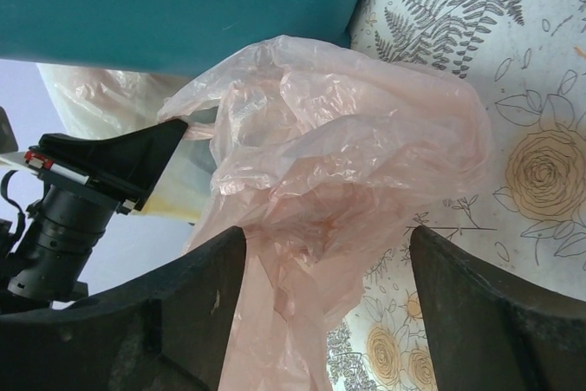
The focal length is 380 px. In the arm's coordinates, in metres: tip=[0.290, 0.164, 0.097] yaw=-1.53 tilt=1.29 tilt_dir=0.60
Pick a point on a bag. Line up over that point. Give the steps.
Bag: at (352, 139)
Where the gripper would land: (395, 231)
Offset right in the image ≈ 0.013 m, ignoring height (the point only appears left of the landing spot because of the viewpoint)
Offset up in the image ≈ 0.036 m
Image right, in the arm's axes = (cos(yaw), sin(yaw)) = (cos(-1.53), sin(-1.53)) = (0.041, -0.999)
Image up, in the arm's axes = (-sin(yaw), cos(yaw)) = (0.999, 0.041)
Move = offset right × image right + offset up × image up = 0.013 × (0.041, -0.999) + 0.036 × (0.999, 0.041) = (0.036, -0.012) m
Target = tip + move = (0.290, 0.164) + (0.036, -0.012) = (0.326, 0.152) m
Distance to move = √(0.036² + (-0.012)²) = 0.038 m
Lined up before the move (within 0.02 m)? 0.038 ≥ 0.02, so no
